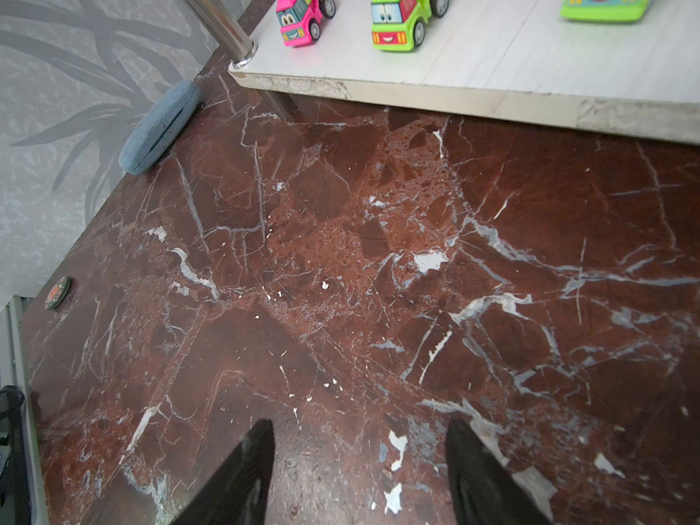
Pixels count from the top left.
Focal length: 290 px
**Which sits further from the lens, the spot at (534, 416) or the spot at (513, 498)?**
the spot at (534, 416)

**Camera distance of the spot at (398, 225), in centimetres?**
21.3 centimetres

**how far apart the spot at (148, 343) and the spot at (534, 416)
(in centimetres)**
32.5 centimetres

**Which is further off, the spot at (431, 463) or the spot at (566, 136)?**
the spot at (566, 136)

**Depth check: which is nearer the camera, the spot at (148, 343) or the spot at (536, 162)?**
the spot at (536, 162)

